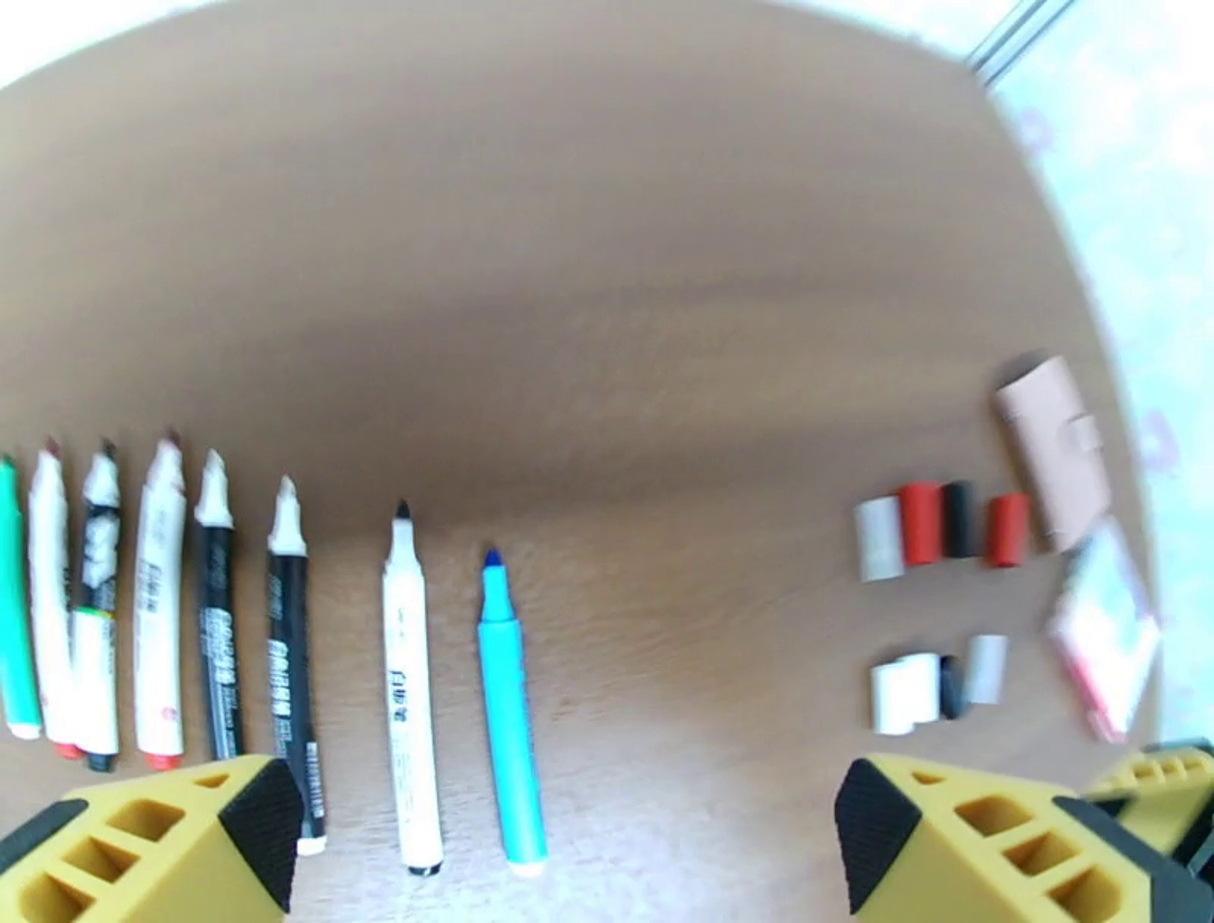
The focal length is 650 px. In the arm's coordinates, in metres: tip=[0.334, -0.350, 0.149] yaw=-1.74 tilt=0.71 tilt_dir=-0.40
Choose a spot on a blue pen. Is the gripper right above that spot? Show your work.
Blue pen: pixel (503, 674)
Spot straight below the gripper: (505, 693)
Error right in the picture ~ -0.001 m
Error up in the picture ~ 0.007 m
Picture right, in the arm's axes = (cos(yaw), sin(yaw)) = (cos(-1.74), sin(-1.74)) = (-0.168, -0.986)
Picture up, in the arm's axes = (-sin(yaw), cos(yaw)) = (0.986, -0.168)
Move = error right * picture right + error up * picture up = -0.001 * (-0.168, -0.986) + 0.007 * (0.986, -0.168) = (0.007, 0.000) m
New position = tip + move = (0.334, -0.350) + (0.007, 0.000) = (0.341, -0.350) m
Distance to move = sqrt(0.007**2 + 0.000**2) = 0.007 m
Lined up (within 0.02 m)? 0.007 < 0.02, so yes
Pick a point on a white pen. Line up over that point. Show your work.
White pen: pixel (410, 732)
Spot straight below the gripper: (505, 693)
Error right in the picture ~ -0.034 m
Error up in the picture ~ -0.015 m
Picture right, in the arm's axes = (cos(yaw), sin(yaw)) = (cos(-1.74), sin(-1.74)) = (-0.168, -0.986)
Picture up, in the arm's axes = (-sin(yaw), cos(yaw)) = (0.986, -0.168)
Move = error right * picture right + error up * picture up = -0.034 * (-0.168, -0.986) + (-0.015) * (0.986, -0.168) = (-0.009, 0.036) m
New position = tip + move = (0.334, -0.350) + (-0.009, 0.036) = (0.325, -0.314) m
Distance to move = sqrt((-0.009)**2 + 0.036**2) = 0.037 m
Already lined up (within 0.02 m)? 0.037 >= 0.02, so no
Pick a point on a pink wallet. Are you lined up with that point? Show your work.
Pink wallet: pixel (1052, 424)
Spot straight below the gripper: (505, 693)
Error right in the picture ~ 0.318 m
Error up in the picture ~ 0.126 m
Picture right, in the arm's axes = (cos(yaw), sin(yaw)) = (cos(-1.74), sin(-1.74)) = (-0.168, -0.986)
Picture up, in the arm's axes = (-sin(yaw), cos(yaw)) = (0.986, -0.168)
Move = error right * picture right + error up * picture up = 0.318 * (-0.168, -0.986) + 0.126 * (0.986, -0.168) = (0.071, -0.335) m
New position = tip + move = (0.334, -0.350) + (0.071, -0.335) = (0.405, -0.685) m
Distance to move = sqrt(0.071**2 + (-0.335)**2) = 0.342 m
Lined up (within 0.02 m)? 0.342 >= 0.02, so no
